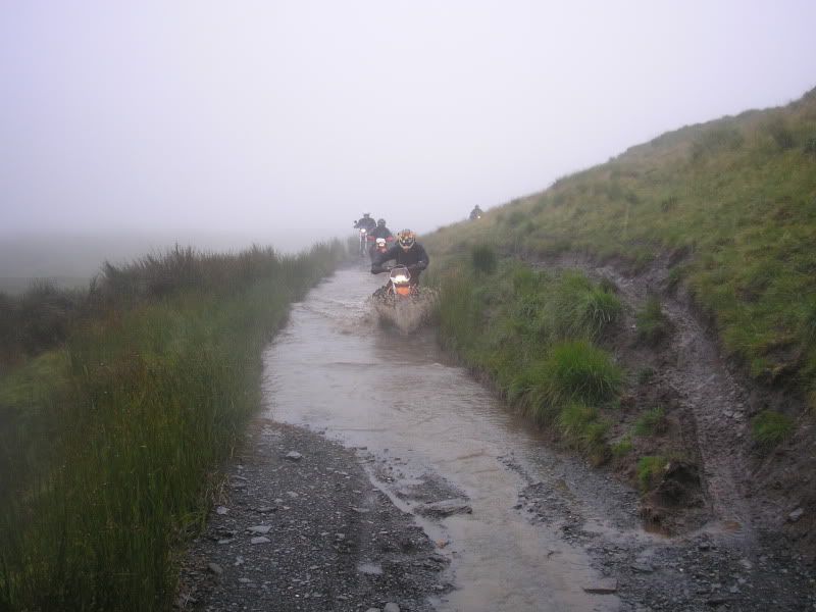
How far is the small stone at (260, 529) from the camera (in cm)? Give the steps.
Edge pixels: (247, 529), (271, 529)
Actual size ~ 17.6 cm
Size in the image = 271 - 247 = 24 px
Focal length ~ 720 px
Distance from the camera = focal length * actual size / size in the image = 720 * 17.6 / 24 = 528.0 cm
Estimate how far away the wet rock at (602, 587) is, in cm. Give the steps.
Edge pixels: (582, 587), (617, 587)
Actual size ~ 22.4 cm
Size in the image = 617 - 582 = 35 px
Distance from the camera = focal length * actual size / size in the image = 720 * 22.4 / 35 = 460.8 cm
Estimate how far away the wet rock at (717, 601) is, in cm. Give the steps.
Edge pixels: (705, 603), (730, 598)
Actual size ~ 15.7 cm
Size in the image = sqrt((730 - 705)**2 + (603 - 598)**2) = 25 px
Distance from the camera = focal length * actual size / size in the image = 720 * 15.7 / 25 = 452.2 cm
